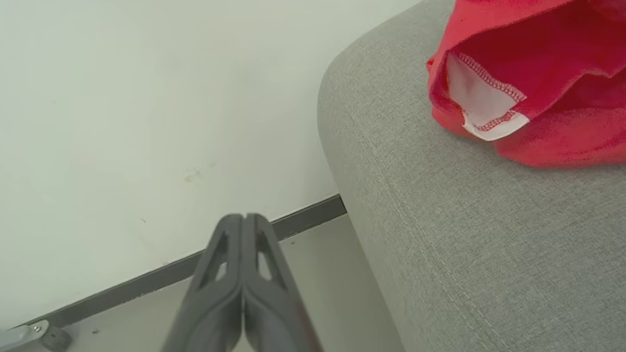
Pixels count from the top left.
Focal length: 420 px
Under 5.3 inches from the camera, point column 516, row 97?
nope
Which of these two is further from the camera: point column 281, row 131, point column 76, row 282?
point column 76, row 282
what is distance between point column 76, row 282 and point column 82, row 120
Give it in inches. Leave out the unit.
14.9
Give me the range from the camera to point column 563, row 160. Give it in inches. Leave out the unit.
9.8
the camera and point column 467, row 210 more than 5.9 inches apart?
yep
